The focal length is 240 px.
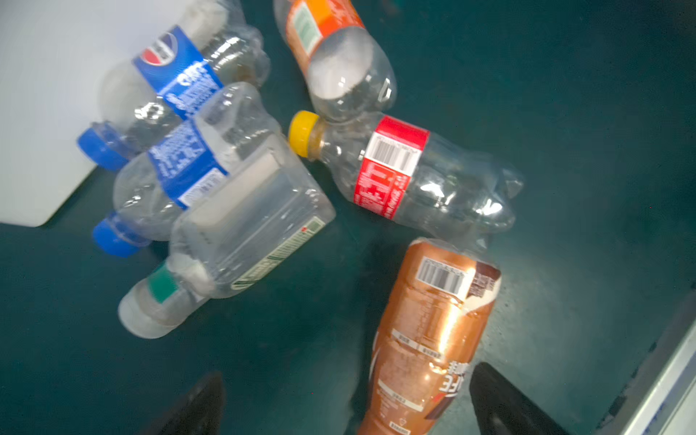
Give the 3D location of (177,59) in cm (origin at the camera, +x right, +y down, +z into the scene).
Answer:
(-11.5, -11.5, 17.0)

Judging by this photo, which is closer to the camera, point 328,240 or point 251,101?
point 251,101

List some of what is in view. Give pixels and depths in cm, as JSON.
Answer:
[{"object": "yellow-capped bottle", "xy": [406, 176], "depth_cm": 14.8}, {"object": "squarish white-capped bottle", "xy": [232, 233], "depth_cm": 15.1}]

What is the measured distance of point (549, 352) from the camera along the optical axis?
0.183 metres

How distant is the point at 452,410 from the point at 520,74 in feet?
0.891

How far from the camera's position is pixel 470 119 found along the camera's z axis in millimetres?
215

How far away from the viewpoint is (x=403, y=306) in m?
0.146

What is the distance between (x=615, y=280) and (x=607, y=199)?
6.0 centimetres

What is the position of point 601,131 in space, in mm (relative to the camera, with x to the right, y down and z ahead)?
(219, -83, 206)

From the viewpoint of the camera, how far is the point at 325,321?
196 millimetres

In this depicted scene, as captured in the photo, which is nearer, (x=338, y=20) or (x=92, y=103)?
(x=338, y=20)

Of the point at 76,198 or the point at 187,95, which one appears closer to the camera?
the point at 187,95

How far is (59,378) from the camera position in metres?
0.199

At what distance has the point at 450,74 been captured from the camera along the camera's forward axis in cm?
22.2

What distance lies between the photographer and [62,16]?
0.499 ft

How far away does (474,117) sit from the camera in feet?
0.704

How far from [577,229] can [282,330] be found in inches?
9.80

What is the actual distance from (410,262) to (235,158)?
12.8 cm
